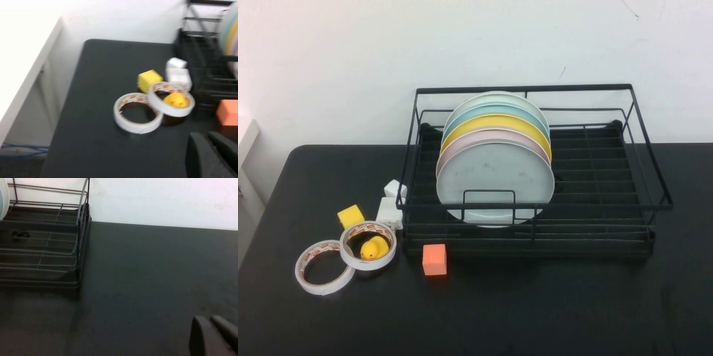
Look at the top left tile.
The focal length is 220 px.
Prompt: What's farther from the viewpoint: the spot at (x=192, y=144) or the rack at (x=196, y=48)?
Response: the rack at (x=196, y=48)

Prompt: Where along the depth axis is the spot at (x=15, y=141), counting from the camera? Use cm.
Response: 118.7 centimetres

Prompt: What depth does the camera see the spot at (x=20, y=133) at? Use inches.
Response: 44.5 inches

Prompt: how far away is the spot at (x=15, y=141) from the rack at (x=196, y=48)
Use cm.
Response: 100.8 centimetres

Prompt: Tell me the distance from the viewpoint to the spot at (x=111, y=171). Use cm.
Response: 36.0 centimetres

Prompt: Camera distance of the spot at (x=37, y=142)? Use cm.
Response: 117.9 centimetres

